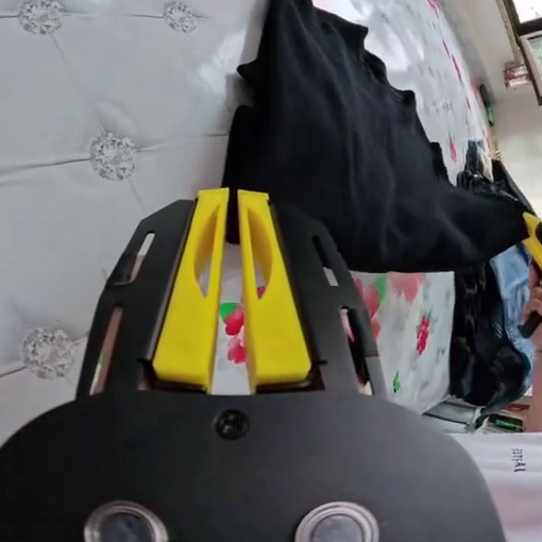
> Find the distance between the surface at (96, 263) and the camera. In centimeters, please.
about 26.6 centimetres
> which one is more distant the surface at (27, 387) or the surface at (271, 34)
the surface at (271, 34)
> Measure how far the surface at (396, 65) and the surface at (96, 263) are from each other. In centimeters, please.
about 101.5 centimetres
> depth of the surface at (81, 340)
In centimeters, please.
about 25.4 centimetres
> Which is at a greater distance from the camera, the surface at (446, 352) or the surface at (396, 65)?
the surface at (446, 352)
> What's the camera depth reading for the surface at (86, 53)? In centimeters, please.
about 21.9 centimetres
